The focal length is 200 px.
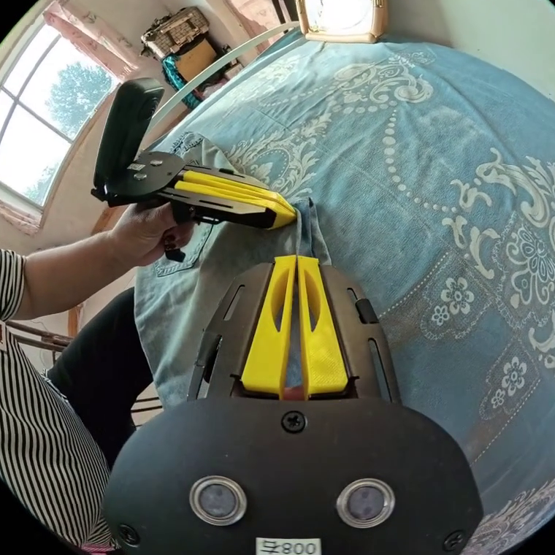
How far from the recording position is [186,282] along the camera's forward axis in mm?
358

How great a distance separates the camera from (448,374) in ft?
0.53

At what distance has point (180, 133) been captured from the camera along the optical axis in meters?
0.66

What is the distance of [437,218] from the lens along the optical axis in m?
0.20

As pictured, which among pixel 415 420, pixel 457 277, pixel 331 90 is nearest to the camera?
pixel 415 420

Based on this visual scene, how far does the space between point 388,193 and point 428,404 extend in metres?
0.27

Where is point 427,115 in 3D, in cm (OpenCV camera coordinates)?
(26.7, -29.0, 23.0)

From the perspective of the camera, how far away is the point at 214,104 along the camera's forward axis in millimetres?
619

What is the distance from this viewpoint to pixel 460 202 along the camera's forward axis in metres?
0.19

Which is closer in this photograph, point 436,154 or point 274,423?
point 274,423

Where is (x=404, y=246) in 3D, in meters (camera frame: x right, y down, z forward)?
(0.158, -0.037, 0.221)

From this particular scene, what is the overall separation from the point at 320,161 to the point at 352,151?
5.8cm

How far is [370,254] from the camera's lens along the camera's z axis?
0.24 metres

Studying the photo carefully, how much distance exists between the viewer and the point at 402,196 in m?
0.23

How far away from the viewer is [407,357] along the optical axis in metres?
0.19

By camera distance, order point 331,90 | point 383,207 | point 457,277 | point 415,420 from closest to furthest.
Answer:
point 415,420
point 457,277
point 383,207
point 331,90

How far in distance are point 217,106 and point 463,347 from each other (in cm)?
95.0

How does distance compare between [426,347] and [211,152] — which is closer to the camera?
[426,347]

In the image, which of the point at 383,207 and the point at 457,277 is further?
the point at 383,207

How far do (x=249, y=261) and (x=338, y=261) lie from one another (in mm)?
126

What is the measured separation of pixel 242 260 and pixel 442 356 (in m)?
0.29

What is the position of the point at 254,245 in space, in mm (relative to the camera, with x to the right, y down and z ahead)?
(-34, -46, 296)

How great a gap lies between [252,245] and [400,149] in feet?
0.93
